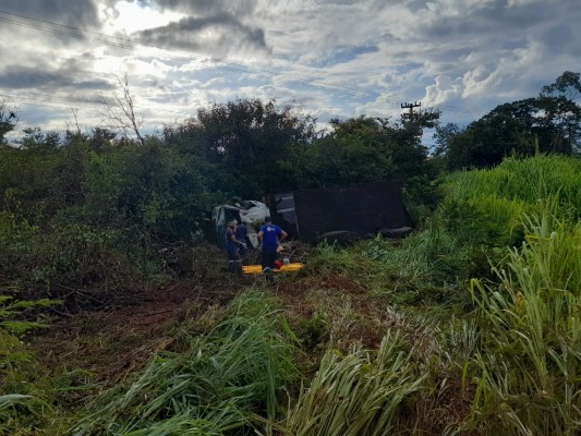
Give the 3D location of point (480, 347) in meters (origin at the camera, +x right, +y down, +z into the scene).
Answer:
(1.20, 0.82, 3.45)

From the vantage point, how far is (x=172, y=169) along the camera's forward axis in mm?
12898

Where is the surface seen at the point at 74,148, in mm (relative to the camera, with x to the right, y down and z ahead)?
(-5191, -1665, 13047)

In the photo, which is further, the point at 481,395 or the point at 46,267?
the point at 46,267

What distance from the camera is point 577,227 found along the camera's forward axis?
384cm

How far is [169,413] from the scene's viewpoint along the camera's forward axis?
2.97m

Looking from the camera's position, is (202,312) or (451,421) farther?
(202,312)

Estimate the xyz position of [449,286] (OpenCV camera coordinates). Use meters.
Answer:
(1.72, 0.74, 5.87)

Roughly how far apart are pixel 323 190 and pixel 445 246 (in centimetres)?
570

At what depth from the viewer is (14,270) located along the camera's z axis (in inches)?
268

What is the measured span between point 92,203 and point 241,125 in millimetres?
8353

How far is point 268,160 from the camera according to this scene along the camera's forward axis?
59.8 ft

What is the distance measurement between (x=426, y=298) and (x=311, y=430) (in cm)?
302

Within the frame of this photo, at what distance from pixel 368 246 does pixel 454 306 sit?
5.57m

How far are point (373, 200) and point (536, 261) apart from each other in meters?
9.70

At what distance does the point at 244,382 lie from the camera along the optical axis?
3247 mm

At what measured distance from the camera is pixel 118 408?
2937mm

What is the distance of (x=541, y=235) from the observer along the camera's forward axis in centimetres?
372

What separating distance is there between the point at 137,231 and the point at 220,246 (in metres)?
2.60

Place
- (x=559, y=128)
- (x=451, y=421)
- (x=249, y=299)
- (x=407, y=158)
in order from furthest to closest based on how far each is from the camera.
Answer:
(x=559, y=128), (x=407, y=158), (x=249, y=299), (x=451, y=421)

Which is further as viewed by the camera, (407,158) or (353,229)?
(407,158)

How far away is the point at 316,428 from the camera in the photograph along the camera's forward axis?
270 cm

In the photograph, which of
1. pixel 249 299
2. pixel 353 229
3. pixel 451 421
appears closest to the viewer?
pixel 451 421
